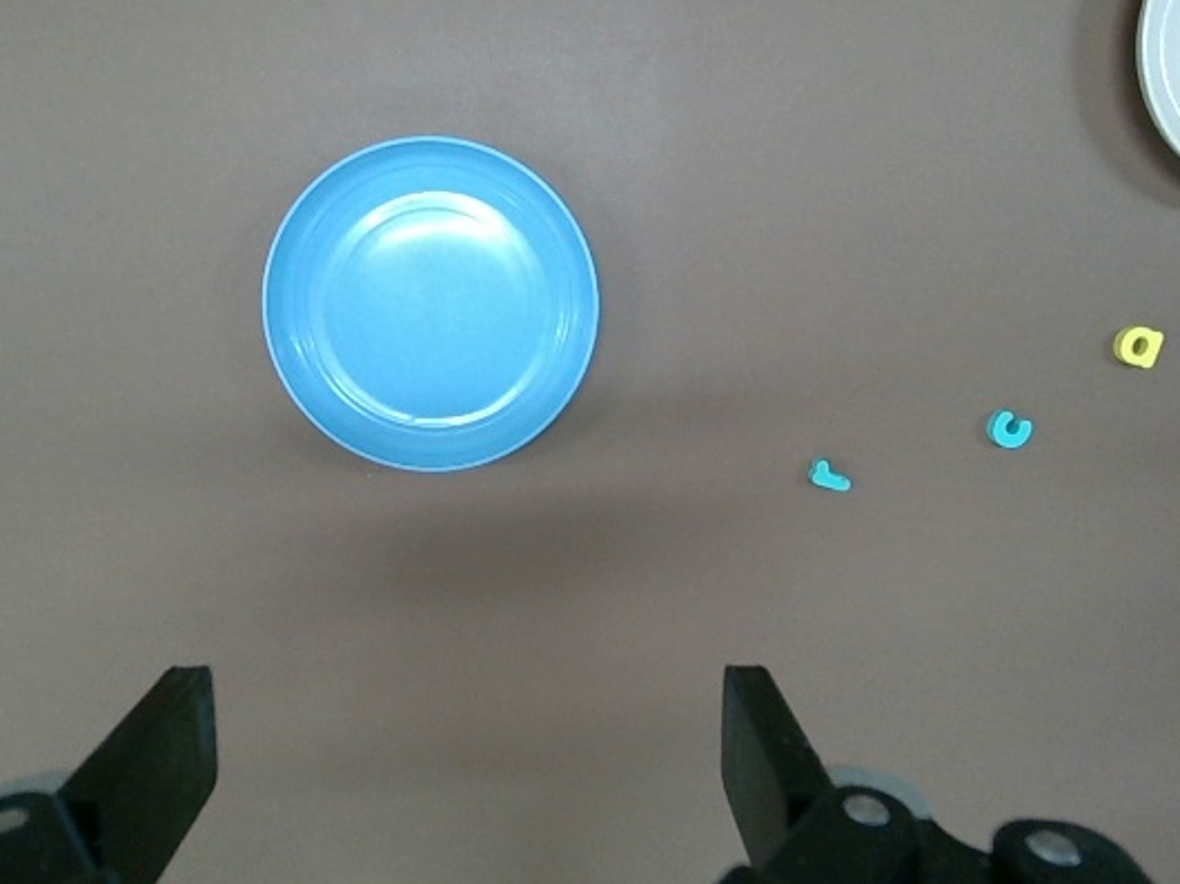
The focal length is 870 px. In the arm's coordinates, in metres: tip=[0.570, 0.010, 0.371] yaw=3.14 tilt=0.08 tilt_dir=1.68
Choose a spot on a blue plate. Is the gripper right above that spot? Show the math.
Blue plate: at (433, 283)
Going straight down, the gripper lands at: (503, 361)
Error right in the picture ≈ -0.041 m
Error up in the picture ≈ 0.049 m
Picture right, in the arm's axes = (cos(yaw), sin(yaw)) = (cos(3.14), sin(3.14)) = (-1.000, 0.002)
Picture up, in the arm's axes = (-sin(yaw), cos(yaw)) = (-0.002, -1.000)
Move = error right × picture right + error up × picture up = -0.041 × (-1.000, 0.002) + 0.049 × (-0.002, -1.000) = (0.041, -0.049) m
Goal = tip + move = (0.570, 0.010) + (0.041, -0.049) = (0.611, -0.039) m
Length of the move = √(0.041² + (-0.049)²) = 0.064 m
Lined up (within 0.02 m)? 0.064 ≥ 0.02, so no
